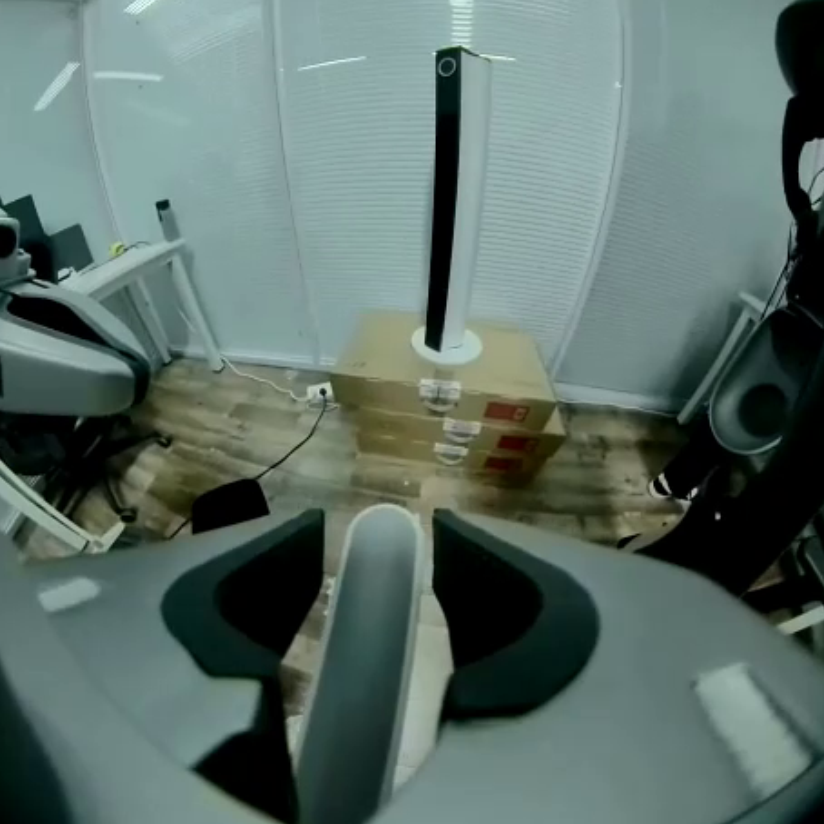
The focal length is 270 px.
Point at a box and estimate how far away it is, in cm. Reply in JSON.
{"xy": [380, 371], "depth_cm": 85.6}
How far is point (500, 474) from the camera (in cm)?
97.4
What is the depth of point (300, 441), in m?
1.12
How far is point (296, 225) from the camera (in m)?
1.01
